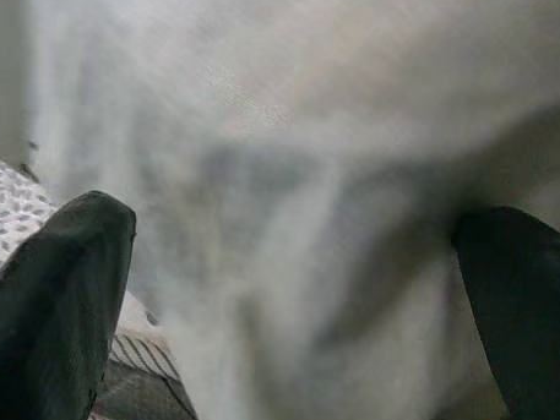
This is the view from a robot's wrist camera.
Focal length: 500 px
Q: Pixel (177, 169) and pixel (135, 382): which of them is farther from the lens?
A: pixel (135, 382)
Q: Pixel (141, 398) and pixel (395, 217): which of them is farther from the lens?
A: pixel (141, 398)
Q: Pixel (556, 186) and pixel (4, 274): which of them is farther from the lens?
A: pixel (556, 186)
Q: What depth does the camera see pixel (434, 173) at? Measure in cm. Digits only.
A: 7.8
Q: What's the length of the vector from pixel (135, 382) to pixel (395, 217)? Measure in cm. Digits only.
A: 15.1
